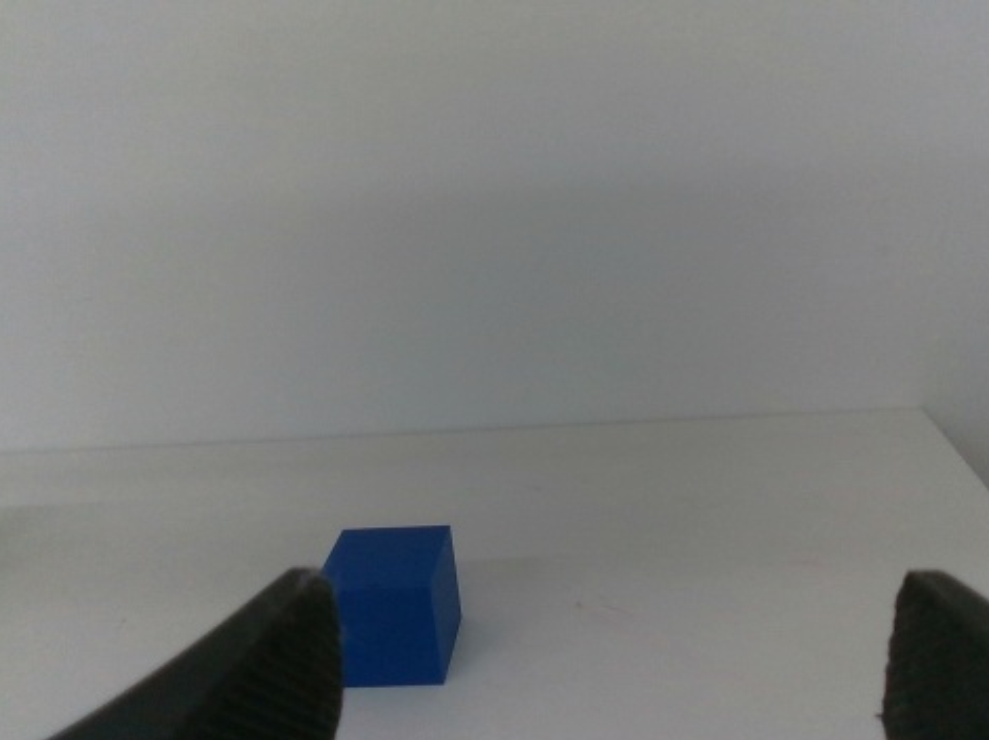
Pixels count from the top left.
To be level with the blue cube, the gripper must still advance nine inches.
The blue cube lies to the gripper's left.
